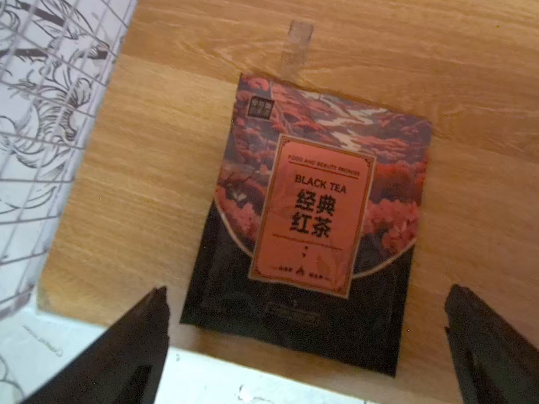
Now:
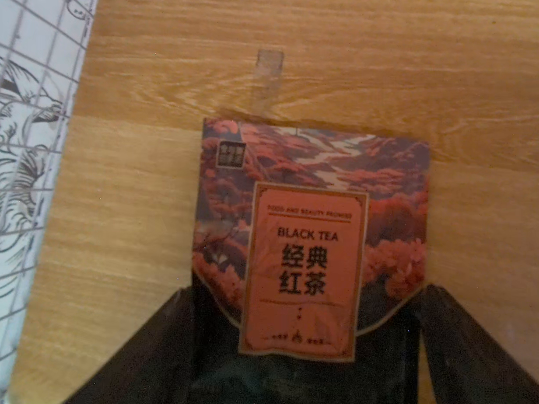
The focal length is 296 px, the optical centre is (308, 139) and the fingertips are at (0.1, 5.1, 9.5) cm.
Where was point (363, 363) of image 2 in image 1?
[355, 301]
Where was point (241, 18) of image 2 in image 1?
out of view
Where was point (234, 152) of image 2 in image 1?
[263, 106]
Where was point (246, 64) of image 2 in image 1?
[279, 31]
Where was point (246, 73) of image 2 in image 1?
[278, 39]
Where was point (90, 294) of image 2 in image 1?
[120, 210]
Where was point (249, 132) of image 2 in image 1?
[278, 92]
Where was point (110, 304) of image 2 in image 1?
[136, 221]
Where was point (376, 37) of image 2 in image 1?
[395, 25]
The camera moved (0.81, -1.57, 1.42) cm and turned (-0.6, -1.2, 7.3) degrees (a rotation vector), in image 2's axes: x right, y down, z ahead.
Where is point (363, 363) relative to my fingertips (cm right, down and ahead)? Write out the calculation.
Match in image 1: (355, 301)
Lens distortion: small
Corrected for the turn = (355, 301) rotated by (0.6, 1.2, -7.3) degrees = (381, 290)
Shift in y = 290 - 363 = -73 px
Pixels from centre = 290 - 139 = 151 px
Depth = (focal length * move down - pixels from centre * move ahead) / shift = (296 * (-1.57) - 151 * 1.42) / (-73) = (-464.72 - 214.42) / (-73) = -679.14 / (-73) = 9.3 cm
Right of the camera ≈ 1.7 cm
Down from the camera ≈ 6.6 cm
From the fingertips = (right, down, depth) - fingertips = (1.7, 6.6, 9.3) - (0.1, 5.1, 9.5) = (1.6, 1.5, -0.2) cm
Would the fingertips close on that exact spot? maybe
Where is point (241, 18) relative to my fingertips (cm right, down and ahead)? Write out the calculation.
Match in image 1: out of view, so can't triangulate
Estimated depth ≈ 11.2 cm
Right of the camera ≈ -2.6 cm
Down from the camera ≈ -4.3 cm
From the fingertips = (right, down, depth) - fingertips = (-2.6, -4.3, 11.2) - (0.1, 5.1, 9.5) = (-2.7, -9.4, 1.7) cm
Would the fingertips close on that exact spot? no
